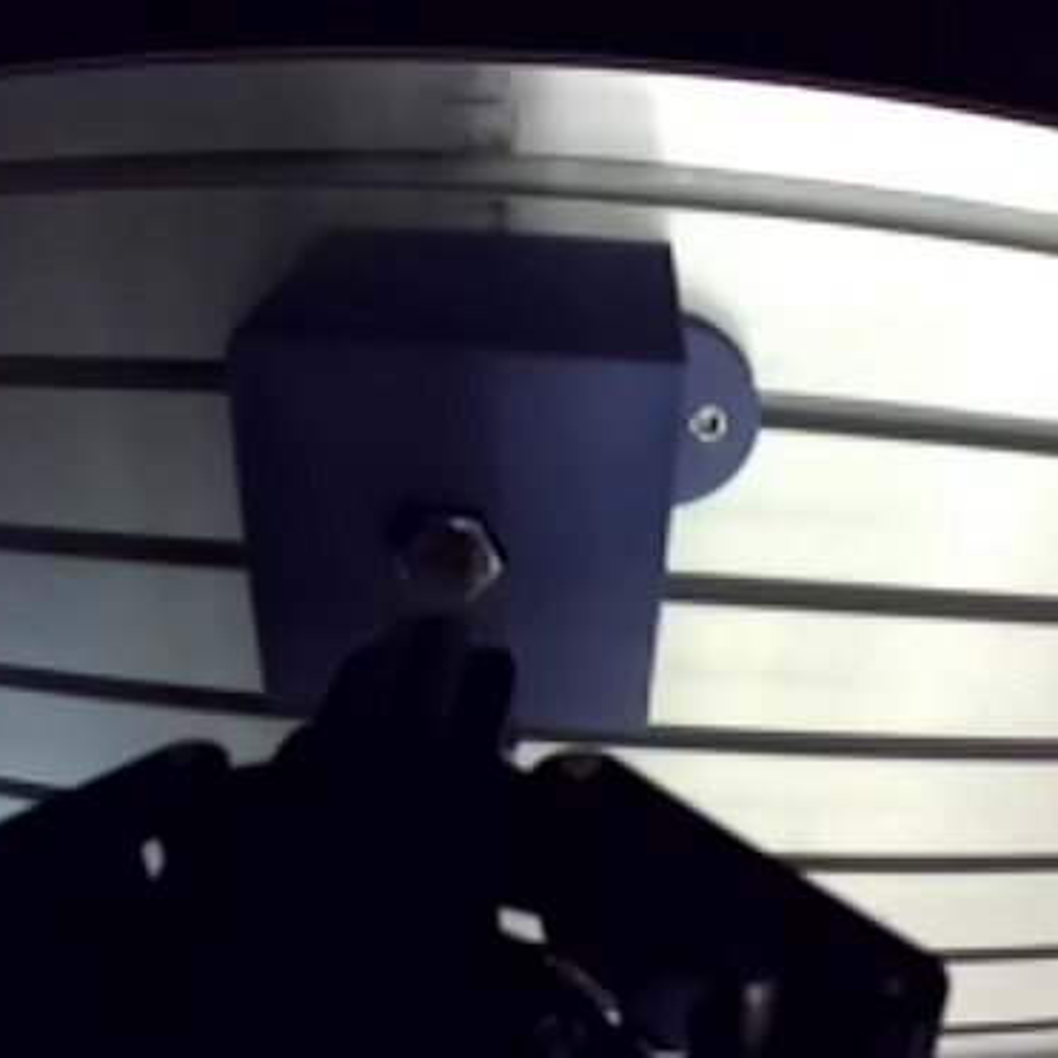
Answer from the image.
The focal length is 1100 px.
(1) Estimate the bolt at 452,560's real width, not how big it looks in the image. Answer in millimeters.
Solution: 17mm
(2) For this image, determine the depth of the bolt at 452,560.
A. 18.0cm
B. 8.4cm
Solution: A.
